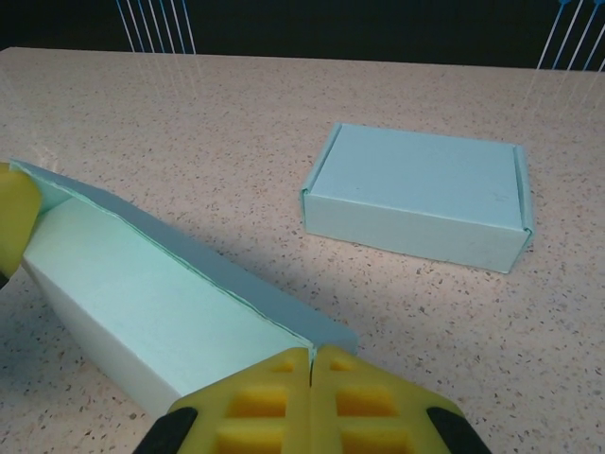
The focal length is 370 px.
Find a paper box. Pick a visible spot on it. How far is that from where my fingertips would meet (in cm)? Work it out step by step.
Where the fingertips would meet: pixel (309, 368), depth ≈ 9.3 cm
Paper box: pixel (438, 198), depth ≈ 25.3 cm
Forward = object depth - fingertip depth = 25.3 - 9.3 = 16.0 cm
Right of the fingertips ≈ 9.0 cm
Down from the fingertips ≈ -5.7 cm
Total distance = √(forward² + right² + down²) = √(16.0² + 9.0² + (-5.7)²) = 19.2 cm
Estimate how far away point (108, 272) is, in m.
0.13
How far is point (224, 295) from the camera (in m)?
0.12
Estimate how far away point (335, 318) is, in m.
0.24
